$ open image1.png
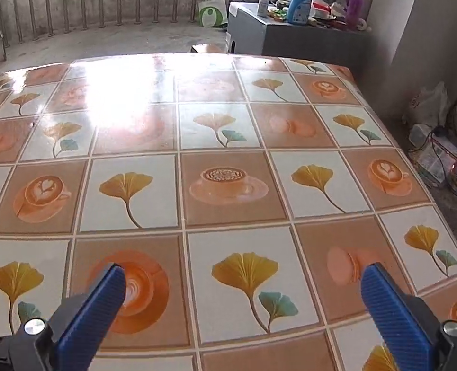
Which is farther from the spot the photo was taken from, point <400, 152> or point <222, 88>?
point <222, 88>
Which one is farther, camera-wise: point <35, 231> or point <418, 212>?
point <418, 212>
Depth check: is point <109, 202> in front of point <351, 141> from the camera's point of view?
yes
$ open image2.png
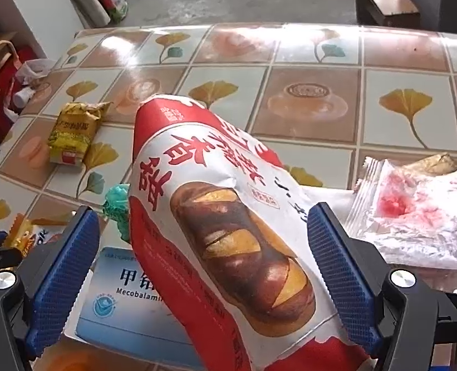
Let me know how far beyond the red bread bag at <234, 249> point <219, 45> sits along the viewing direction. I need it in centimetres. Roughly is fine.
28 cm
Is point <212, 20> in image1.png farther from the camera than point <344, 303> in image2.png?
yes
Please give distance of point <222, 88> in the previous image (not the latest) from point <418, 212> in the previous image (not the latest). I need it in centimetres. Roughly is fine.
31 cm
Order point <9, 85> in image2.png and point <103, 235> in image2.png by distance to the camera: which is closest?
point <103, 235> in image2.png
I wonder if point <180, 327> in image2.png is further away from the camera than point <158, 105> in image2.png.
yes
